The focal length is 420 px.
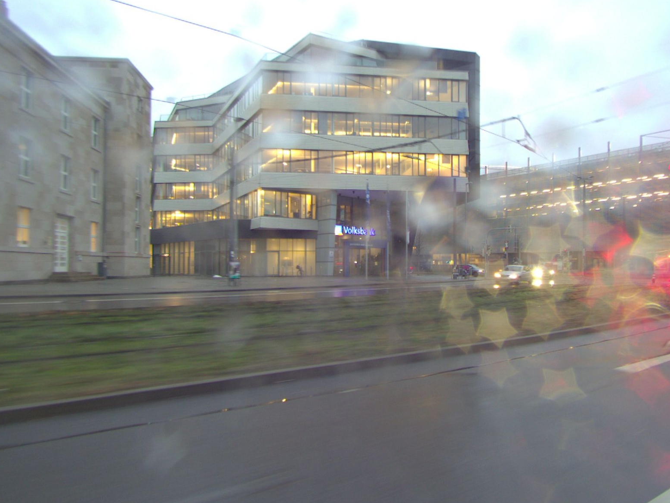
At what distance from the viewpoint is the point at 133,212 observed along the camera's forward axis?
32374 mm

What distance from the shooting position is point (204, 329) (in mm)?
8818

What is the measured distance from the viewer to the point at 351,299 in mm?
14873

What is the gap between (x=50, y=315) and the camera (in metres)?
10.5

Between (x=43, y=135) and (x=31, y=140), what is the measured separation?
107 cm

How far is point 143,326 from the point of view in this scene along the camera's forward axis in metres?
8.54

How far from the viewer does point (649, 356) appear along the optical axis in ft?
22.2

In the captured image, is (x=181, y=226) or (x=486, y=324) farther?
(x=181, y=226)

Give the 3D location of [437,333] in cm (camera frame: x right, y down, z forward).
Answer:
(190, 147, 786)

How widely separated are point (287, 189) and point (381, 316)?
33.7 meters

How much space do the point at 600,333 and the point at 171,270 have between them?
42.6 m

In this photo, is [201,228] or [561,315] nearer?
[561,315]

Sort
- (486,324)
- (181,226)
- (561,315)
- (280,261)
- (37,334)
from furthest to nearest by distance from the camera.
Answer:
(181,226), (280,261), (561,315), (486,324), (37,334)

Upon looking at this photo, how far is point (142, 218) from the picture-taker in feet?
112

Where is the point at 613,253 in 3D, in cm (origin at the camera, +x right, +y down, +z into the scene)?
(4504, 38, 6908)

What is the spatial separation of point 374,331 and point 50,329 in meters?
6.30

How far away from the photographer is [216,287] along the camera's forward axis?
19828 millimetres

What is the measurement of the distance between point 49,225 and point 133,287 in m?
10.3

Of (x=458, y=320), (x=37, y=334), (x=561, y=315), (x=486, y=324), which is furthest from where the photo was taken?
(x=561, y=315)

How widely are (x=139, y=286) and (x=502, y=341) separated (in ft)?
52.7

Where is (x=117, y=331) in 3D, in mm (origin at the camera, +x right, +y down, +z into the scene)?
(-4135, 1462, 7986)

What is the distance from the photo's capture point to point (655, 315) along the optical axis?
1177cm

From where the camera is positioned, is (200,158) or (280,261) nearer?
(280,261)
